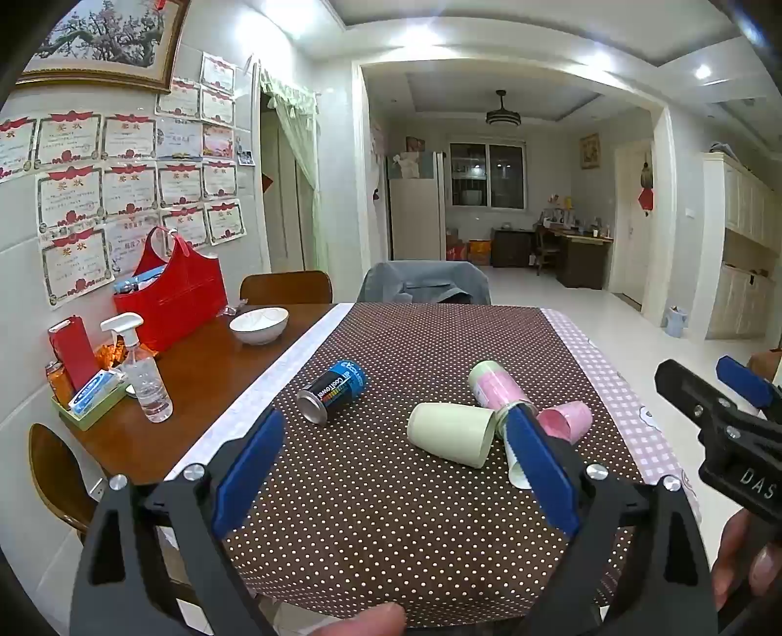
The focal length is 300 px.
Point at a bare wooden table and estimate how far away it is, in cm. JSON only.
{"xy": [205, 391], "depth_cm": 52.9}
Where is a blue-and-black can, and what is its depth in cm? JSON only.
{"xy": [335, 391], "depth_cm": 44.6}
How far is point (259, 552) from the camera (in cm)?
23.6
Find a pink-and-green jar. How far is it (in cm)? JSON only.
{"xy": [493, 384], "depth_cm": 42.3}
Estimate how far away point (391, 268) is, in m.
1.185
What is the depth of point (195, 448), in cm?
37.7
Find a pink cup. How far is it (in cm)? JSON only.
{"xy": [567, 420], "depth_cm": 33.5}
